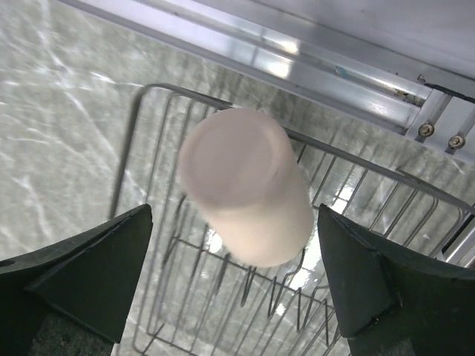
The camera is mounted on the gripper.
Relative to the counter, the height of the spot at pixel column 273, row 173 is 15.4 cm.
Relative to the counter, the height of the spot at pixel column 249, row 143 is 14.6 cm.
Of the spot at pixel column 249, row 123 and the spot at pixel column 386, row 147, the spot at pixel column 386, row 147 is lower.
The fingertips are 16.6 cm off the counter.
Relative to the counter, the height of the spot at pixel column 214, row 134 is 14.2 cm.
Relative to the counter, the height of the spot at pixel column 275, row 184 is 15.5 cm.
